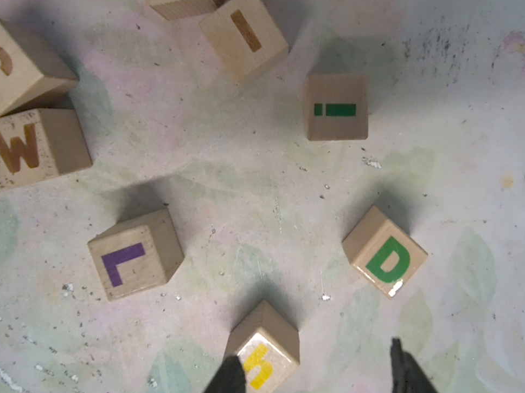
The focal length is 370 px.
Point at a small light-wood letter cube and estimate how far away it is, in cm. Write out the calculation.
Location: (136, 253)
Edges: (126, 221), (148, 288)
Size in pixels = √((148 - 126)² + (288 - 221)²) = 71 px
Real size ≈ 3.2 cm
Depth = focal length · real size / size in pixels = 370 · 3.2 / 71 = 16.7 cm
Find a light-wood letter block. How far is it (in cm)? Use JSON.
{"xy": [31, 145], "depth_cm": 16.6}
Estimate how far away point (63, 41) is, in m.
0.190
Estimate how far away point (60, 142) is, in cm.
17.5
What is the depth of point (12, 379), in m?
0.208
